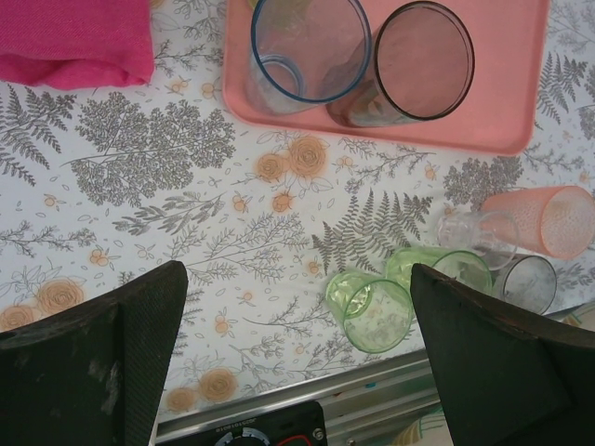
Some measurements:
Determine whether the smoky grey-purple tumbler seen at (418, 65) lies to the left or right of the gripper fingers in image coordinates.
right

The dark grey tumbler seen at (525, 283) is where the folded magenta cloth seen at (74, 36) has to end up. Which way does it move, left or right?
right

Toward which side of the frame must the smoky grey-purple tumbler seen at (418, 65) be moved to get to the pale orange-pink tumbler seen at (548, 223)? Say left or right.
right

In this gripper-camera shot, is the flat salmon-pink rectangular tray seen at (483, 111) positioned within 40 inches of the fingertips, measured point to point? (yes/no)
yes

